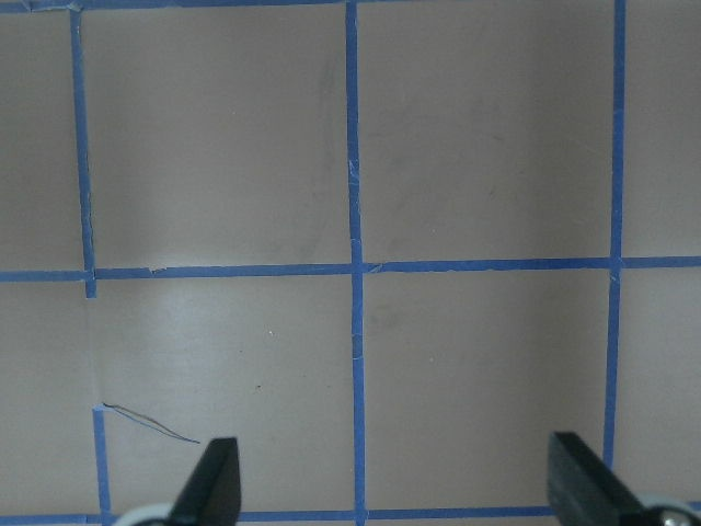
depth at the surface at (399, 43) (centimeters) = 45
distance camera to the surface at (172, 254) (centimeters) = 46
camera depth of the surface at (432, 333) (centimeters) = 47
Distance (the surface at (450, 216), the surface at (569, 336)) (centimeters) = 16
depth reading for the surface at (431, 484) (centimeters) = 49
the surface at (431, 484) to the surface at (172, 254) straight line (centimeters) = 33
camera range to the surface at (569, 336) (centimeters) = 47
